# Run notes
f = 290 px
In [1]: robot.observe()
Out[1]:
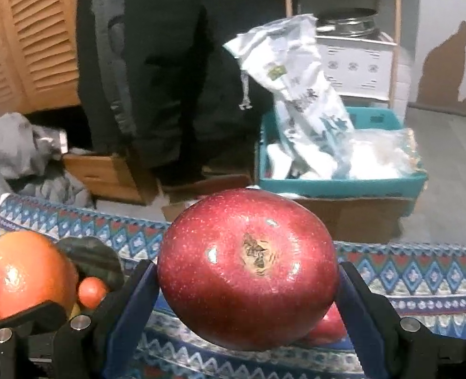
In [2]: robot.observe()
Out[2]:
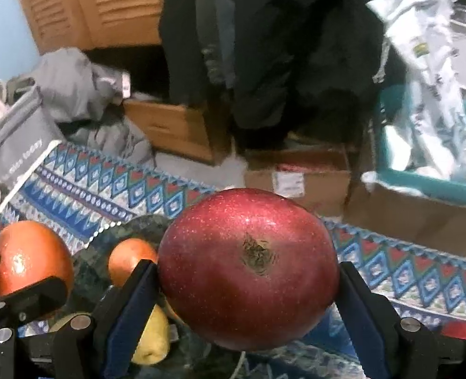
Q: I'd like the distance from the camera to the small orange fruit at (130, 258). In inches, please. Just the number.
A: 11.9
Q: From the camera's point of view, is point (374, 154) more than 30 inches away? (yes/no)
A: No
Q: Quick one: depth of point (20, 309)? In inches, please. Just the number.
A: 4.3
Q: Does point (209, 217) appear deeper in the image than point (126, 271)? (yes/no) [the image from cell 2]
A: No
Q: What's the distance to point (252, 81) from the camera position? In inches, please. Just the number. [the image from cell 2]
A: 19.5
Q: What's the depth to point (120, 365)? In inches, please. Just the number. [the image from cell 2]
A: 2.8
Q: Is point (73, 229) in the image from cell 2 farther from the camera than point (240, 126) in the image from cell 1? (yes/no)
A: No
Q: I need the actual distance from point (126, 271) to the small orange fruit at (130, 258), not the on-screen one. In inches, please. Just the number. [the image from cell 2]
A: 0.6
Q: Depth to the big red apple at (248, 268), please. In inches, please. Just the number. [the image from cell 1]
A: 3.7
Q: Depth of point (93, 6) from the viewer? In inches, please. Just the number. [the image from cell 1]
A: 19.9
